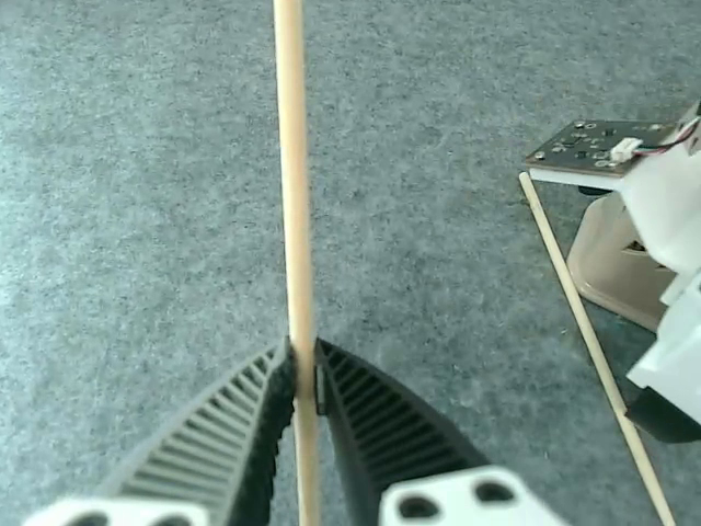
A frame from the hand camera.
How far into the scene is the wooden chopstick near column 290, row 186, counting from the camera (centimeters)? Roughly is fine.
11 centimeters

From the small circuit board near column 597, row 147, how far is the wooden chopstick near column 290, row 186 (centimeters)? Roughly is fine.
12 centimeters

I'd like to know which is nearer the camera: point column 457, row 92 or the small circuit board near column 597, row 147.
the small circuit board near column 597, row 147

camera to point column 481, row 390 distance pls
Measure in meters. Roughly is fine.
0.24 meters

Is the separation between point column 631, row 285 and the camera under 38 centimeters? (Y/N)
Y

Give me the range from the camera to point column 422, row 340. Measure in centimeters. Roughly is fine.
25 centimeters

